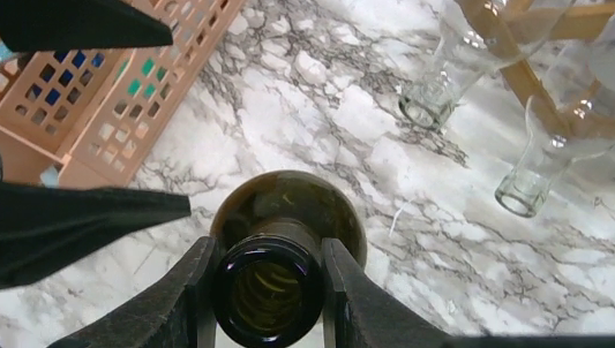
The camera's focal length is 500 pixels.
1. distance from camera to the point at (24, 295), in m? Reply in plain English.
The point at (24, 295) lies at roughly 0.425 m from the camera.
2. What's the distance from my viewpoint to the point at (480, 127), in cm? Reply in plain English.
The z-distance from the camera to the point at (480, 127) is 43.3 cm.
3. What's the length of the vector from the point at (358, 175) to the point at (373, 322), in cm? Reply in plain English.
The point at (373, 322) lies at a distance from the point at (358, 175) of about 34.9 cm.
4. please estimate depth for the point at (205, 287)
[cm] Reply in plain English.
Looking through the camera, the point at (205, 287) is about 11.8 cm away.
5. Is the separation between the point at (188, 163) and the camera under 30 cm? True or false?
False.
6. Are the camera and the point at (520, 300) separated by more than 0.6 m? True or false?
False.
